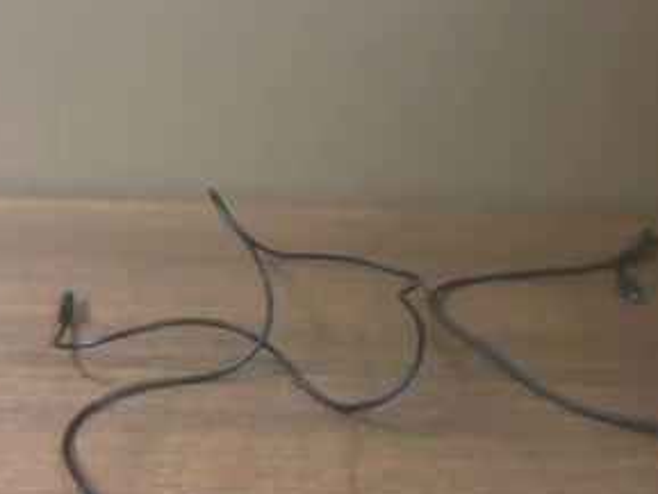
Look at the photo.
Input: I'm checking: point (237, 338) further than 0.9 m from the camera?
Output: no
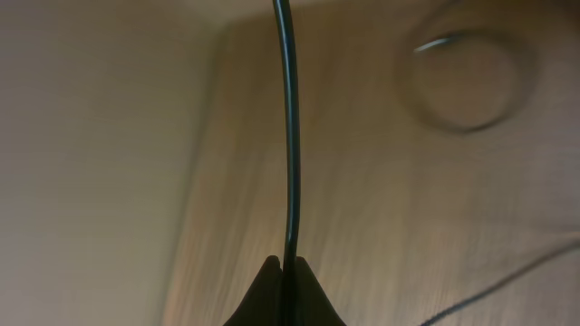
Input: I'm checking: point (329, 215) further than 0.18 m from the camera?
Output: yes
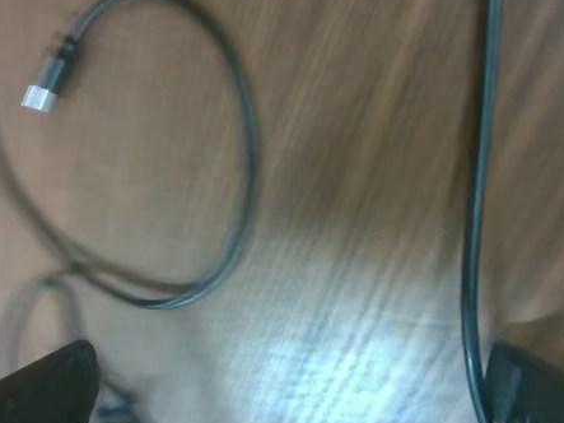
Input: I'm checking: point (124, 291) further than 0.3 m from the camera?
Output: no
